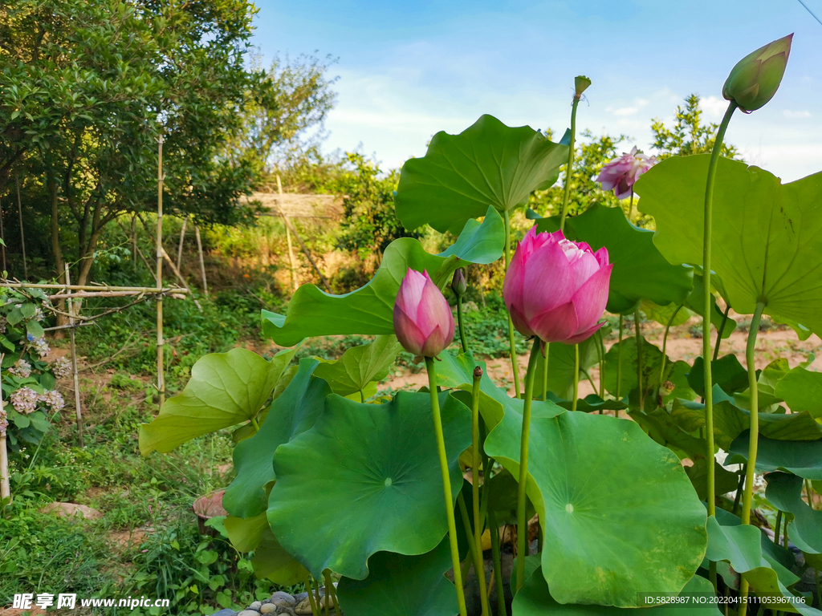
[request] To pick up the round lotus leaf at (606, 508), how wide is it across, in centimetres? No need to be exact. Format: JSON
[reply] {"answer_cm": 25}
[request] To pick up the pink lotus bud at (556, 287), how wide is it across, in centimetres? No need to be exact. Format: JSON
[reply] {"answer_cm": 11}
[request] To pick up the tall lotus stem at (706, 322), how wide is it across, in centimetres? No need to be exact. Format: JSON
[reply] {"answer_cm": 1}
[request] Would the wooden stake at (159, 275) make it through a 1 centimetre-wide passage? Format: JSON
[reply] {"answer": false}
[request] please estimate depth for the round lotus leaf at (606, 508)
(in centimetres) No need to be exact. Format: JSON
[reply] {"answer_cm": 72}
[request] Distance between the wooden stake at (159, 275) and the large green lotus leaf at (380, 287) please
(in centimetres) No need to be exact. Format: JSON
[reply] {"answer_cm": 267}
